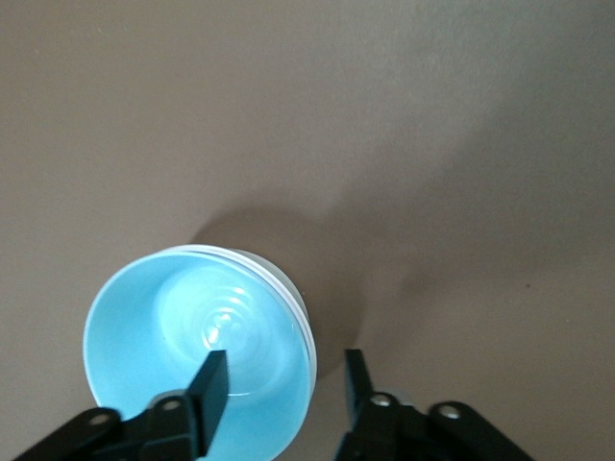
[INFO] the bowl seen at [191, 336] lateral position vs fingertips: 2.3 inches left.
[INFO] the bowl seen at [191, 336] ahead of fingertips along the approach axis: 2.1 inches.
